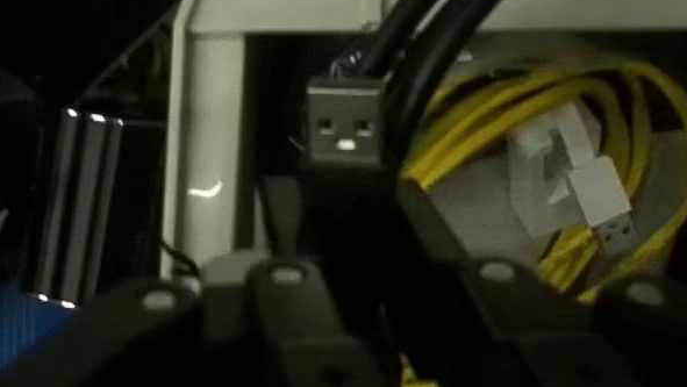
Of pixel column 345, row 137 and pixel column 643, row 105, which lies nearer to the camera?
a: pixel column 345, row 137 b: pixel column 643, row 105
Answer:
a
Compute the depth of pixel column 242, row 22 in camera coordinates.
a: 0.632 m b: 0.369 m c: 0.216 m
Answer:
c
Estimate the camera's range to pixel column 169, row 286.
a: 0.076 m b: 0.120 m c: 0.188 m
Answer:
b
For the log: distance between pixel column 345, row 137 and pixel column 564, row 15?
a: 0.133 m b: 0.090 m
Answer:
b
